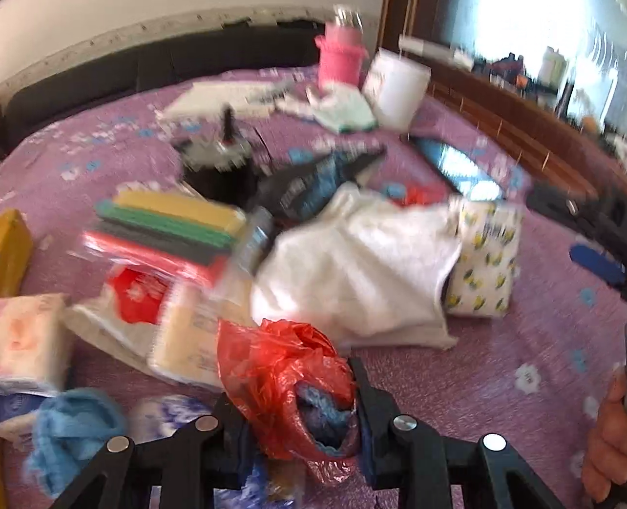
Of point [164, 119] and point [55, 262], the one farther from the camera is point [164, 119].
In the depth comparison of point [428, 340] and point [76, 233], the closer one is point [428, 340].
The camera depth at point [486, 243] is 6 in.
The distance from the camera to point [521, 446] is 5 in.
Point [450, 214] sits 6 in from the camera.
The segment joining point [450, 214] and point [486, 243] has a length of 1 in.
